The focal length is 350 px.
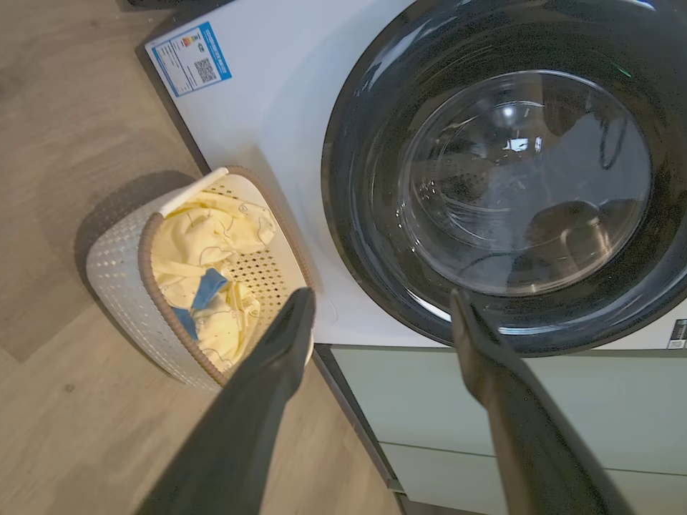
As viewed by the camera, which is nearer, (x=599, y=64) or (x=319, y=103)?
(x=599, y=64)

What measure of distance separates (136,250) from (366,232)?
0.268 metres

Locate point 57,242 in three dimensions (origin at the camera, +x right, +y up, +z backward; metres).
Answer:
(-0.326, 0.018, -0.427)

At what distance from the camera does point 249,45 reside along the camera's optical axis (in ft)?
1.434

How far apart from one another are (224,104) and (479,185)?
0.370 m

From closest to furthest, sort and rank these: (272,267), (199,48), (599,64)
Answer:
(599,64) < (199,48) < (272,267)

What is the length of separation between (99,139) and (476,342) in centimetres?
55.5

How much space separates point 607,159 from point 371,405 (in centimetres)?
73.6

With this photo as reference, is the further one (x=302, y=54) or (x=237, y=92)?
(x=237, y=92)

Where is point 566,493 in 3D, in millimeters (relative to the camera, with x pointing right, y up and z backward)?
(35, -37, -51)

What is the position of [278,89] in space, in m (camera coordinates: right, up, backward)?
(-0.082, 0.217, -0.456)

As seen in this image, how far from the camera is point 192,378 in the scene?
18.44 inches

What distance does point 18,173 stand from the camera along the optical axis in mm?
399

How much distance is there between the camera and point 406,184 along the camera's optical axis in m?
0.463

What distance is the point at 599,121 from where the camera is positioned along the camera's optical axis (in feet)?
1.142

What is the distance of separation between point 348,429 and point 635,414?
0.683 meters

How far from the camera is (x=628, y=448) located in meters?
0.636

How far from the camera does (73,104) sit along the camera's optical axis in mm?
452

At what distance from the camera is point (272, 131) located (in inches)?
19.64

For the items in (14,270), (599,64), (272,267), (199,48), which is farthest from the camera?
(272,267)

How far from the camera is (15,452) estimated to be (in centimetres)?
37.5

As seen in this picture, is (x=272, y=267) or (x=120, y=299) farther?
(x=272, y=267)

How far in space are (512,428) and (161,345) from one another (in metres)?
0.448
